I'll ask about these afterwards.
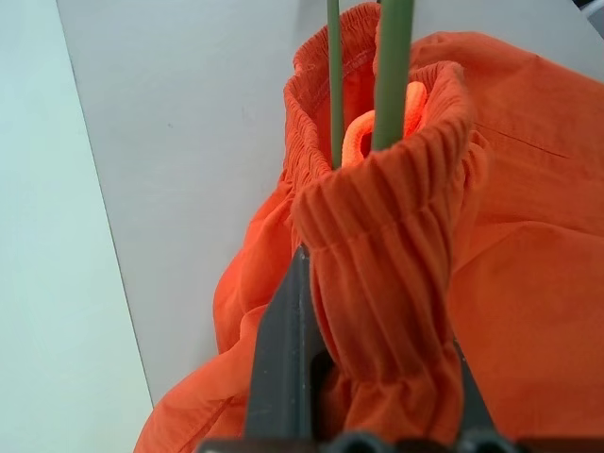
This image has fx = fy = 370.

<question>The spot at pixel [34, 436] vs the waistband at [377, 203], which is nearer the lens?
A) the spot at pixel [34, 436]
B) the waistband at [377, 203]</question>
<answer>B</answer>
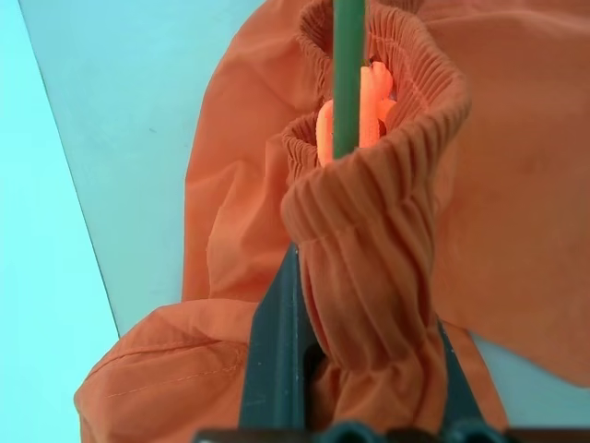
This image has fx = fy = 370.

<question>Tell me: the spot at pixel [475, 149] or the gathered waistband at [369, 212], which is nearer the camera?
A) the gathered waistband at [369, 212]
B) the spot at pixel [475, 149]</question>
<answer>A</answer>
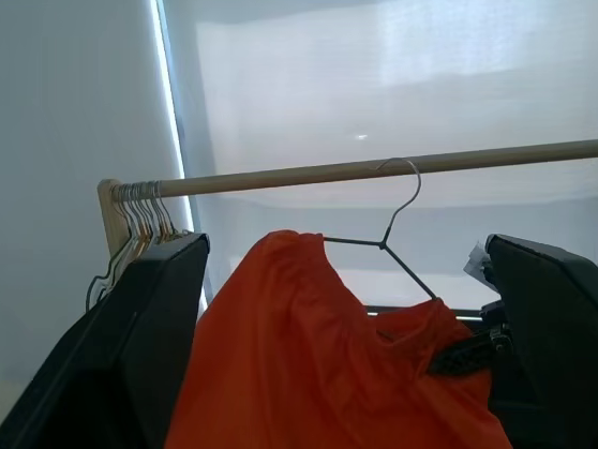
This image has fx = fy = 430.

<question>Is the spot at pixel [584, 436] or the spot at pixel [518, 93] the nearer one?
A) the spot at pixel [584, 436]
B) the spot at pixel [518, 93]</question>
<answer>A</answer>
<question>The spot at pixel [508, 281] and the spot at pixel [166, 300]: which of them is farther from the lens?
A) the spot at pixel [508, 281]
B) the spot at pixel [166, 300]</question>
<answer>A</answer>
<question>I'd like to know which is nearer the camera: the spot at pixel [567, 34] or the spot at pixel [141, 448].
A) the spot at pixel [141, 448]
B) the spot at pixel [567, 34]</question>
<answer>A</answer>
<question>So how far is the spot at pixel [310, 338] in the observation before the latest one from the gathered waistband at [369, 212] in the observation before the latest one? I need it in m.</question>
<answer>0.025 m.</answer>
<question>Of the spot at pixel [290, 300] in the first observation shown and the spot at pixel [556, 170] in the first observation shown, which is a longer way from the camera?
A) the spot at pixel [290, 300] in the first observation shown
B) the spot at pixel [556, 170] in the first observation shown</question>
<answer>B</answer>
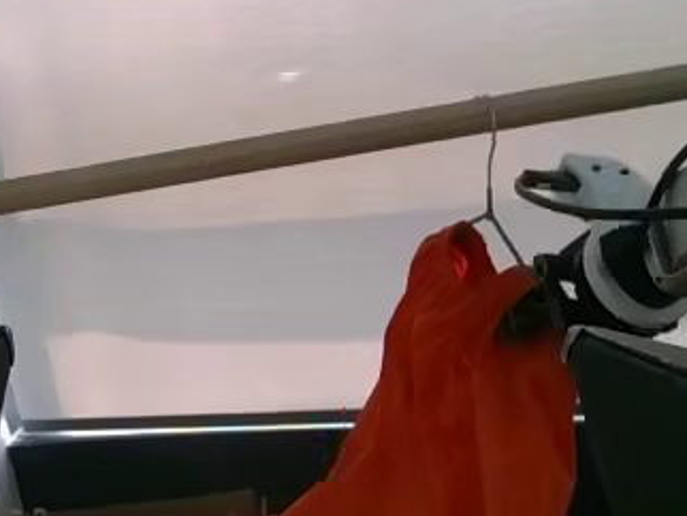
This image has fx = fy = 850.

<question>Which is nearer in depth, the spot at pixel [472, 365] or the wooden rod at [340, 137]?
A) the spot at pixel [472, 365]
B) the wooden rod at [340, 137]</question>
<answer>A</answer>
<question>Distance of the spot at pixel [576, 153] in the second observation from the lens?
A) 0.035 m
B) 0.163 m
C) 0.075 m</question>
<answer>B</answer>
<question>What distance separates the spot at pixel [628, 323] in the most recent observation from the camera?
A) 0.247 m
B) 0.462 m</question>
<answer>B</answer>
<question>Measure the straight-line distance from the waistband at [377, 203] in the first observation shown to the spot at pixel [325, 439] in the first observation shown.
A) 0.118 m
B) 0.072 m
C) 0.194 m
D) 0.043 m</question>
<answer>D</answer>
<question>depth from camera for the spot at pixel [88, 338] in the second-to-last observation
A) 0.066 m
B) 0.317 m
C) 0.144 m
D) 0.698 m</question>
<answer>A</answer>
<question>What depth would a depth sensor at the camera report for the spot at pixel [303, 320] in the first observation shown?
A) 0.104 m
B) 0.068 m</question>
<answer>B</answer>
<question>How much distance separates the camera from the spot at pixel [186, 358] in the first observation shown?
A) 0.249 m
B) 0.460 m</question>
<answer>A</answer>
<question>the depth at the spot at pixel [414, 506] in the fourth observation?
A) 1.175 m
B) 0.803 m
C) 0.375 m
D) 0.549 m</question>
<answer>D</answer>
